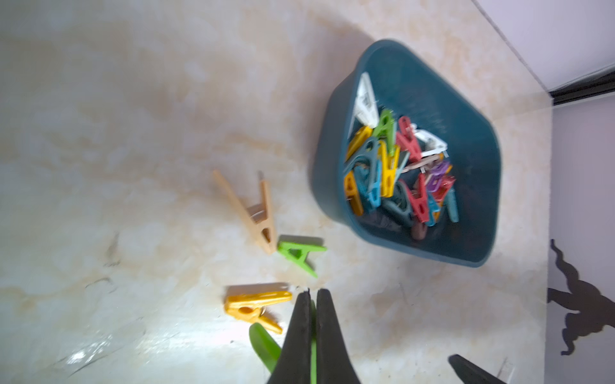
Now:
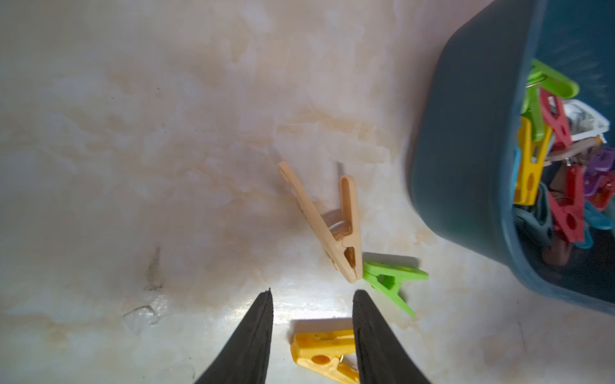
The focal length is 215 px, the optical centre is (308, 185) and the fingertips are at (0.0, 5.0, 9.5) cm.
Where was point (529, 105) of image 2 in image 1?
[386, 133]
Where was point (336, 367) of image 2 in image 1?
[258, 316]
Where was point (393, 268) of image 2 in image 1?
[300, 244]
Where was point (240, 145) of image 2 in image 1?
[183, 159]
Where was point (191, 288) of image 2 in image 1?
[143, 264]
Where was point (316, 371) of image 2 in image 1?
[243, 319]
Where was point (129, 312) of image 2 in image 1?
[90, 284]
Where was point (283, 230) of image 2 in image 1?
[218, 219]
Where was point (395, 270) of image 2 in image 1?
[302, 245]
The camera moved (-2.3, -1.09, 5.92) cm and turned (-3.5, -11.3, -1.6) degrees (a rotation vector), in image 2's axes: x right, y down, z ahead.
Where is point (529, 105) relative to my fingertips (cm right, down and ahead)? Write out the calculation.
Same point in image 1: (386, 133)
Lens distortion: small
With the camera's turn undone = (386, 133) rotated by (3.5, 11.3, 1.6) degrees = (442, 116)
Parallax in x = 442 - 529 = -87 px
Pixels from centre = 442 - 308 = 134 px
Depth = (focal length × move right - pixels from centre × move ahead) / parallax = (215 × (-2.3) - 134 × 5.92) / (-87) = (-494.5 - 793.28) / (-87) = -1287.78 / (-87) = 14.8 cm
Right of the camera ≈ 15.3 cm
Down from the camera ≈ -5.2 cm
Offset = (right, down, depth) - fingertips = (15.3, -5.2, 14.8) - (0.0, 5.0, 9.5) = (15.3, -10.2, 5.3) cm
Between the fingers? no
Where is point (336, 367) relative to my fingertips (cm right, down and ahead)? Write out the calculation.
Same point in image 1: (258, 316)
Lens distortion: small
With the camera's turn undone = (258, 316) rotated by (3.5, 11.3, 1.6) degrees = (299, 295)
Parallax in y = 295 - 367 = -72 px
Pixels from centre = 295 - 185 = 110 px
Depth = (focal length × move down - pixels from centre × move ahead) / parallax = (215 × (-1.09) - 110 × 5.92) / (-72) = (-234.35 - 651.2) / (-72) = -885.55 / (-72) = 12.3 cm
Right of the camera ≈ 1.6 cm
Down from the camera ≈ 9.8 cm
Offset = (right, down, depth) - fingertips = (1.6, 9.8, 12.3) - (0.0, 5.0, 9.5) = (1.6, 4.8, 2.8) cm
Between the fingers? no
